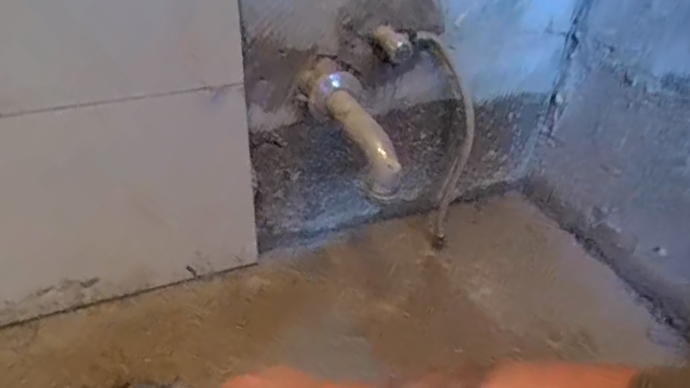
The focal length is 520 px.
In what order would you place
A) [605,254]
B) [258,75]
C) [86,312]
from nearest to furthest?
[258,75] → [86,312] → [605,254]

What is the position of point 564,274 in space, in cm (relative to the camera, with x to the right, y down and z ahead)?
(36.1, 13.2, 84.7)

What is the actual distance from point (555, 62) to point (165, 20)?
0.56 metres

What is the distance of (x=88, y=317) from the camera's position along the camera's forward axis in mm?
718

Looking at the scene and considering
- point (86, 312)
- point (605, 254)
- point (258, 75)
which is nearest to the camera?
point (258, 75)

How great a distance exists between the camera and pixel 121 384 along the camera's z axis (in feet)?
2.14

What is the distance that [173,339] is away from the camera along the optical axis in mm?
703

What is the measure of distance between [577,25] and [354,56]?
1.093ft

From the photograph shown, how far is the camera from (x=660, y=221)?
73.8 cm

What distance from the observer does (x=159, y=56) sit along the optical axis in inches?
21.92

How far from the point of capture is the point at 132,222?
2.229ft

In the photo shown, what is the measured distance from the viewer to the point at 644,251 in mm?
763

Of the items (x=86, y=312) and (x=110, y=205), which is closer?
(x=110, y=205)

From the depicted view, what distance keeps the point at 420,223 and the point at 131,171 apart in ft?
1.54

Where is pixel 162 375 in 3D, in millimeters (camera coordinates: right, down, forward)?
(-234, 233, 665)

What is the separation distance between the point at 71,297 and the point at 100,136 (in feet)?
0.79

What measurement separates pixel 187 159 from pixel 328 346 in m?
0.33

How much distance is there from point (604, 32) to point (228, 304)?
2.163ft

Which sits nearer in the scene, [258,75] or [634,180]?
[258,75]

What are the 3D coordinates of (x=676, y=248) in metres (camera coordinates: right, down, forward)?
(0.466, 0.077, 0.726)

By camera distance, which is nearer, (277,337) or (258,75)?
(258,75)

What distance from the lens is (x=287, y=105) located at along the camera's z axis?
66.5 cm

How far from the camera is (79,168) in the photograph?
62.4 cm
